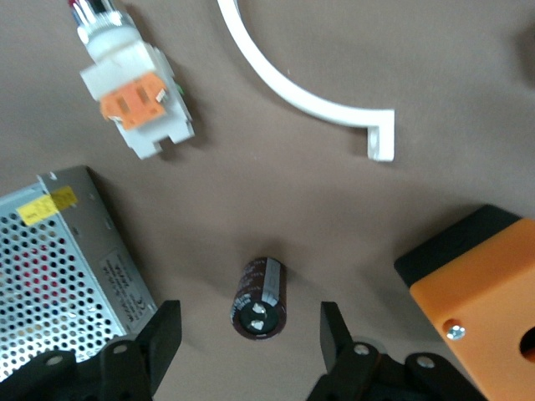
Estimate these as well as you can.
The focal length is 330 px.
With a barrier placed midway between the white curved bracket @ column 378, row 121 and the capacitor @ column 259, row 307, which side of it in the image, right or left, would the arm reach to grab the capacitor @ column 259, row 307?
left

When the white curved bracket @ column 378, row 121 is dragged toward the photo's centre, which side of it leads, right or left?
left

